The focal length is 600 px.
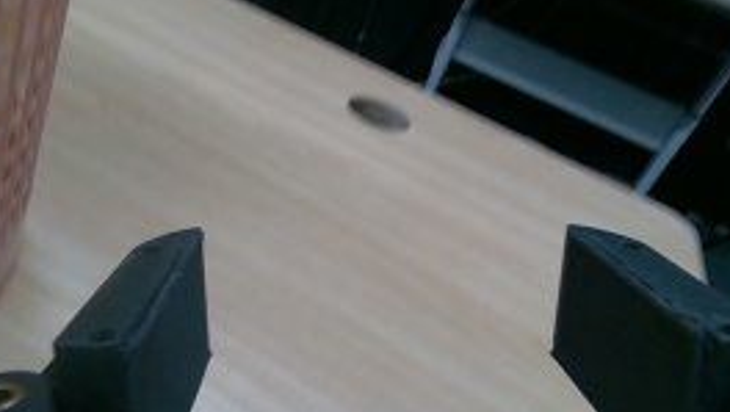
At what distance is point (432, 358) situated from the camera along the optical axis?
0.862 feet

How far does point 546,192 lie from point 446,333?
19.8cm

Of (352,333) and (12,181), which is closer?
(12,181)

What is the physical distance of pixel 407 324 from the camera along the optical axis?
27.4 centimetres

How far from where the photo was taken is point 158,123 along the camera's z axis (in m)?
0.338

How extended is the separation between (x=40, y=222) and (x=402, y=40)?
2.014 metres

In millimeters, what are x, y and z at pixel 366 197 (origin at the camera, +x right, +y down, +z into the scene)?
(0, -5, 351)

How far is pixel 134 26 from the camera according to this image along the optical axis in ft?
1.406

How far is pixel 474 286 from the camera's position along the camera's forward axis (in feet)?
1.043

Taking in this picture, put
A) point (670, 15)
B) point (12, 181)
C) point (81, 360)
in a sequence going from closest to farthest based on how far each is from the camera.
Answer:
1. point (81, 360)
2. point (12, 181)
3. point (670, 15)

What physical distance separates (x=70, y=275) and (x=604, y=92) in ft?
6.301

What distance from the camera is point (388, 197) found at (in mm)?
359

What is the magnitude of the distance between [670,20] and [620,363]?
6.609 feet

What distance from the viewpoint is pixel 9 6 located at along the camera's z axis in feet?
0.461

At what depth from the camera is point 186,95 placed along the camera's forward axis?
37.4 cm

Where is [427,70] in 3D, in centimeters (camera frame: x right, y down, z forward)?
(21.6, -47.7, 215.3)

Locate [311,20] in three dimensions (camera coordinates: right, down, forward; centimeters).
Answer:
(-20.0, -67.5, 220.0)

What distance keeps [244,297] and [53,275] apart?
76mm

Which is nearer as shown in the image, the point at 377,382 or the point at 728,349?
the point at 728,349

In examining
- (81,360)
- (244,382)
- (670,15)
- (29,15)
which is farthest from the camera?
(670,15)

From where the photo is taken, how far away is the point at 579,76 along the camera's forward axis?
1.922m

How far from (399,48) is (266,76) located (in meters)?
1.807

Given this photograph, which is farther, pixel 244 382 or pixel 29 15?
pixel 244 382
